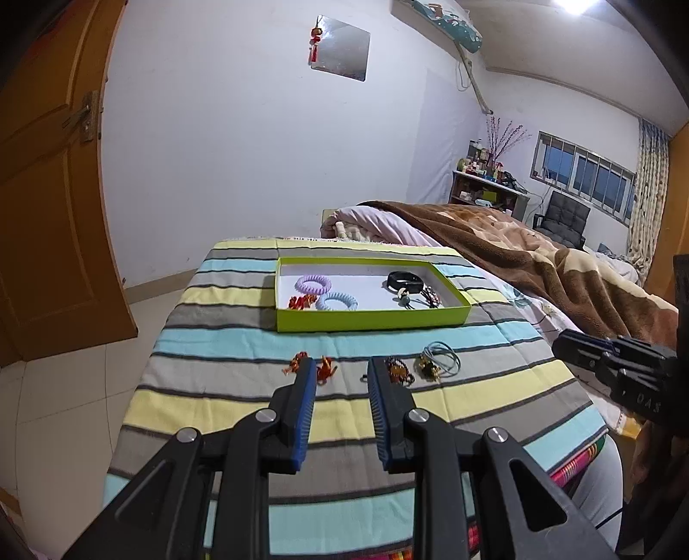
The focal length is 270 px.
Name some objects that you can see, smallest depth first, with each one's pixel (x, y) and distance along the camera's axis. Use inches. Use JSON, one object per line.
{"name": "light blue coil hair tie", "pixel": [352, 303], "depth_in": 15.0}
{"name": "green and white box", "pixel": [379, 308], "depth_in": 15.4}
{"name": "purple coil hair tie", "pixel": [300, 285], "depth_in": 16.0}
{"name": "black wristband", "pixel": [397, 280], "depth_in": 18.4}

